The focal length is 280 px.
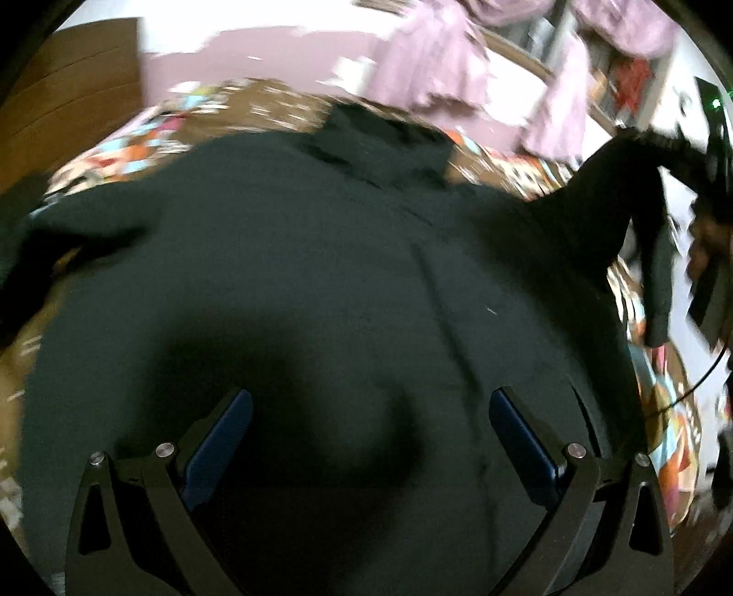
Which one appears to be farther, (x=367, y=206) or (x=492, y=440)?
(x=367, y=206)

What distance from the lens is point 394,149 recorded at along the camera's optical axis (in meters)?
0.337

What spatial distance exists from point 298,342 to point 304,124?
49.3cm

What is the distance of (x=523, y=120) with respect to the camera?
912mm

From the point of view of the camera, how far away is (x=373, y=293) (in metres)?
0.198

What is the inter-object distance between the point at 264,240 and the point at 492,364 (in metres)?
0.188

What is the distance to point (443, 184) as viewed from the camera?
1.210ft

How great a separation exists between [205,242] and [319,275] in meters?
0.081

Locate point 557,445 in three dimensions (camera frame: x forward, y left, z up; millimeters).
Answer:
(63, -57, -42)

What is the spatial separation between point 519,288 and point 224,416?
0.268m

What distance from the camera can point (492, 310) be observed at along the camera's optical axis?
8.96 inches

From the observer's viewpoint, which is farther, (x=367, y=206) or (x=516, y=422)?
(x=367, y=206)

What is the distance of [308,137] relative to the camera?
0.317m

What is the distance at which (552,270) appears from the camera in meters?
0.288

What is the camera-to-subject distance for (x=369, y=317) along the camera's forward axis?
180 mm

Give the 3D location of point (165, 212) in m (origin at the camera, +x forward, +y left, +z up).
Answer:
(0.160, 0.153, 0.071)

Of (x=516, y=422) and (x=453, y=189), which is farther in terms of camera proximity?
(x=453, y=189)

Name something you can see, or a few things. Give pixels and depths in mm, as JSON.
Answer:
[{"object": "jacket", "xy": [297, 276], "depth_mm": 174}, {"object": "pink curtains", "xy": [431, 78], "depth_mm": 727}]
